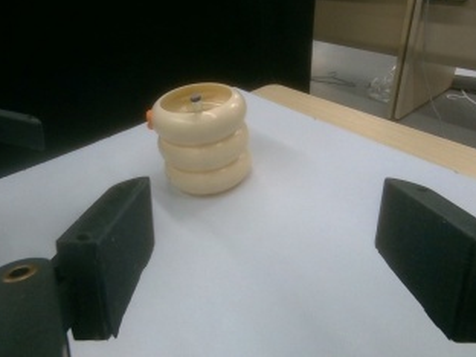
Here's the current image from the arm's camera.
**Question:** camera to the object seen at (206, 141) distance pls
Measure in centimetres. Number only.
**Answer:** 33.0

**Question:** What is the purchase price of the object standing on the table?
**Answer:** The price of the object cannot be determined from this photo.

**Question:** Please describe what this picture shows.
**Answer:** The picture shows a cream-coloured, ringed plastic object standing on a white tabletop with a wooden edge, viewed between two dark gripper jaws.

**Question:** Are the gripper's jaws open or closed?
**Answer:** The gripper's jaws are open, with a wide gap between them.

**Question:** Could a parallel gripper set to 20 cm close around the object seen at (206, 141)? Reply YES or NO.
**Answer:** YES.

